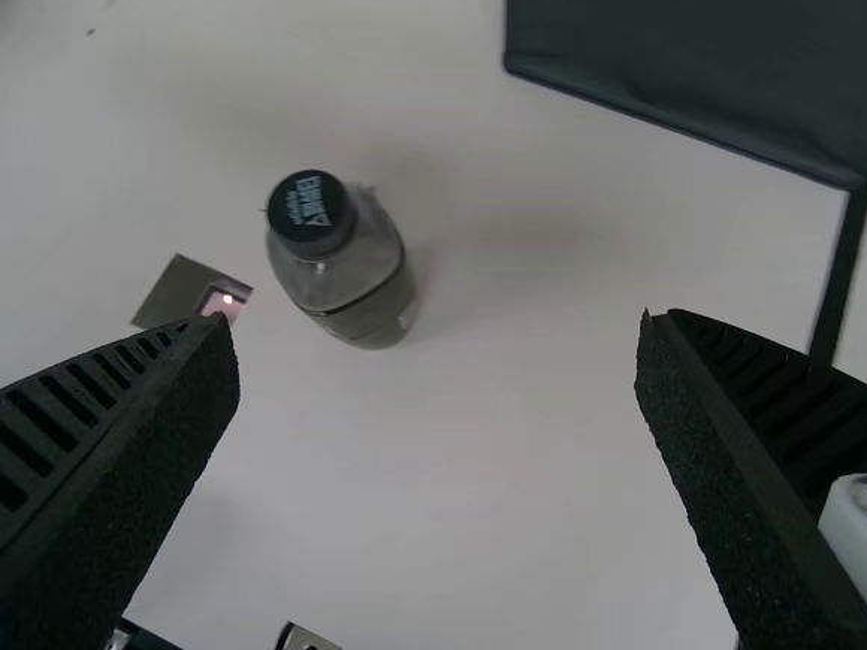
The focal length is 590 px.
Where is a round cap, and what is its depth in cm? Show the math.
Position in the image: (310, 212)
Edges: (281, 183), (343, 244)
Size in pixels = √((343 − 281)² + (244 − 183)²) = 87 px
True size ≈ 4.1 cm
Distance = focal length × true size / size in pixels = 590 × 4.1 / 87 = 27.8 cm
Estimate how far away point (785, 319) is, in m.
0.411
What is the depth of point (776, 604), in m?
0.064
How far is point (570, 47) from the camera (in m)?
0.435
